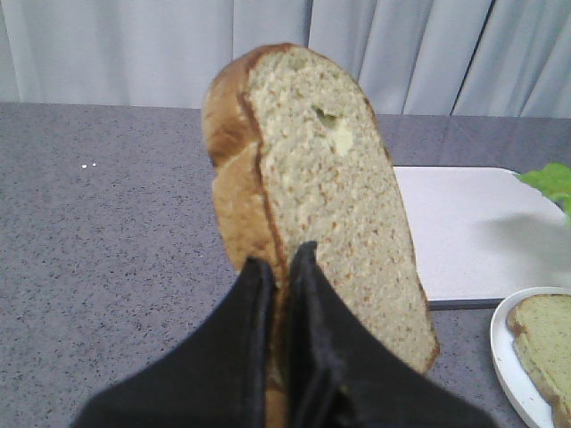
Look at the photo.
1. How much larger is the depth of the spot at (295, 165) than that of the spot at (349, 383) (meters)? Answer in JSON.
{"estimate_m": 0.064}
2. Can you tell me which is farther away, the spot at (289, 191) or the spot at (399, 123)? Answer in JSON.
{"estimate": "spot at (399, 123)"}
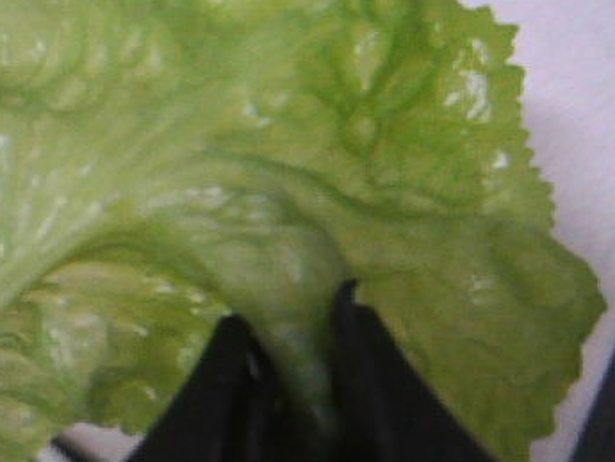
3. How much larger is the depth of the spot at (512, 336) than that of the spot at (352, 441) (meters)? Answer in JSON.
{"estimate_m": 0.035}
